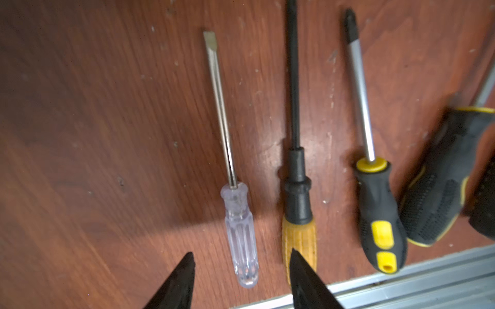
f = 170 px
State the lateral offset of the black-and-yellow screwdriver @ (378,214) with respect to the gripper tips. Answer in cm. Reply in plain English.

Roughly 8.2 cm right.

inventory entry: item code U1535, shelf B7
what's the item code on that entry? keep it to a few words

U1535

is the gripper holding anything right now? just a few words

doesn't look like it's holding anything

What is the fingertip distance to the orange-handled screwdriver @ (298,234)? Answer in cm. Reply in plain English.

3.5 cm, roughly.

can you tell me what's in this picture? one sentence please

a few screwdrivers with different handles are laid out on a reddish-brown wooden surface, with dark gripper fingers at the bottom edge.

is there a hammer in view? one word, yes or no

no

